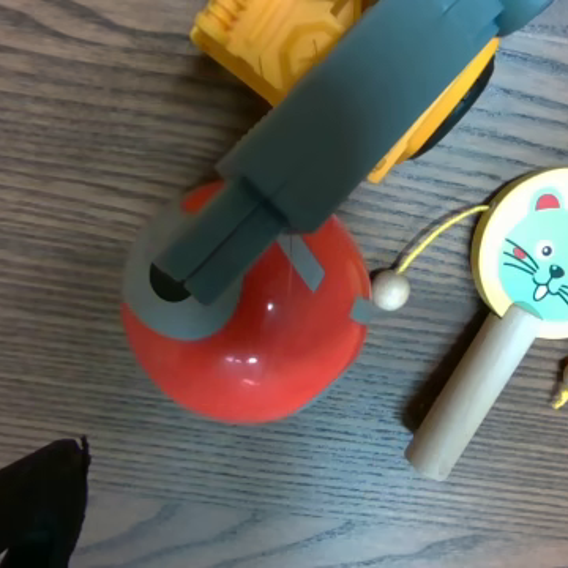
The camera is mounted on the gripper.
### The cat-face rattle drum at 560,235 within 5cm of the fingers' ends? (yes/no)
No.

